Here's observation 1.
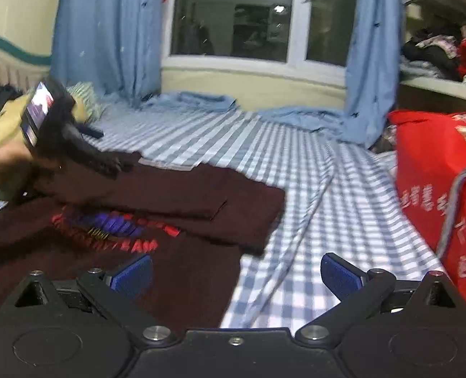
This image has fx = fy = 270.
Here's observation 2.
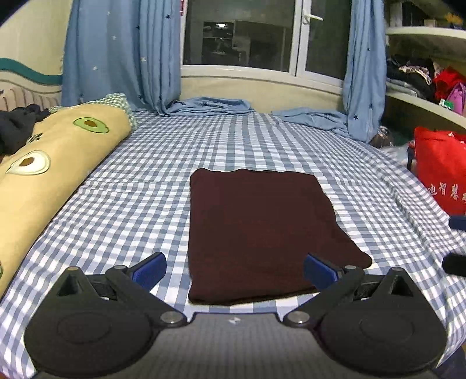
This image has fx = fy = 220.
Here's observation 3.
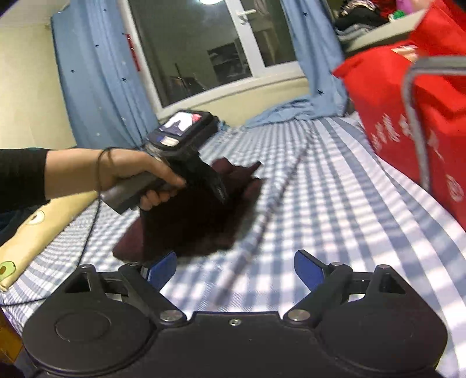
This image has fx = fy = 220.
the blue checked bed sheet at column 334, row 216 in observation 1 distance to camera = 561 mm
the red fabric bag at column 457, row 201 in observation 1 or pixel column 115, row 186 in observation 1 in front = The red fabric bag at column 457, row 201 in observation 1
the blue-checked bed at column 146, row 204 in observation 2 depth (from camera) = 458 mm
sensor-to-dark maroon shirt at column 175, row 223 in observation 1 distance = 471 mm
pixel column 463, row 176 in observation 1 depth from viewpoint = 323 mm
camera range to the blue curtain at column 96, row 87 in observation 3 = 1335 mm
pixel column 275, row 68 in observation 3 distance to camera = 1279 mm
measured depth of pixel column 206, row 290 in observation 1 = 343 mm
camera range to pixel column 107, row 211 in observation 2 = 422 mm
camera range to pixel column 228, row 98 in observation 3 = 1389 mm
